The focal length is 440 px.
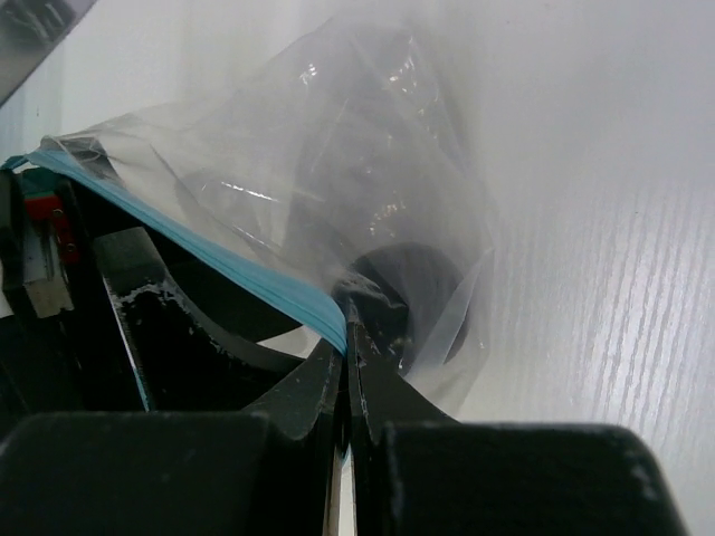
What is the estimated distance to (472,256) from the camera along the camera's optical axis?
0.212 meters

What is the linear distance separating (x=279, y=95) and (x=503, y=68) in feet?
0.385

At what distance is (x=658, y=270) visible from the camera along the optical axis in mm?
186

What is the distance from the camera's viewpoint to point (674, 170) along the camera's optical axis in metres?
0.181

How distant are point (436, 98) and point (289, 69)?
8.4 cm

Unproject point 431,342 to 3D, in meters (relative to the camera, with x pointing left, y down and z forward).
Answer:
(-0.037, 0.035, 0.220)

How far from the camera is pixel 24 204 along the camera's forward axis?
110mm

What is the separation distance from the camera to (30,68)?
30.6 centimetres

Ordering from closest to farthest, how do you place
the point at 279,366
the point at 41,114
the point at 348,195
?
1. the point at 279,366
2. the point at 348,195
3. the point at 41,114

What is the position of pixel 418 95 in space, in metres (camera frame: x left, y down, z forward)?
(-0.030, -0.087, 0.214)

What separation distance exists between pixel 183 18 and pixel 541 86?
0.208 m

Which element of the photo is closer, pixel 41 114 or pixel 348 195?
pixel 348 195

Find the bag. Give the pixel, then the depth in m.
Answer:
[336, 146], 0.231 m

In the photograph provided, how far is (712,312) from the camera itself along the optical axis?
0.592 feet

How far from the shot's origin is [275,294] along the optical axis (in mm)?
124

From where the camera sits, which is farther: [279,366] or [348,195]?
[348,195]

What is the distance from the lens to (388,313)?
22.5 centimetres

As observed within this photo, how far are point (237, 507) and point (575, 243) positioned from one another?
0.200m
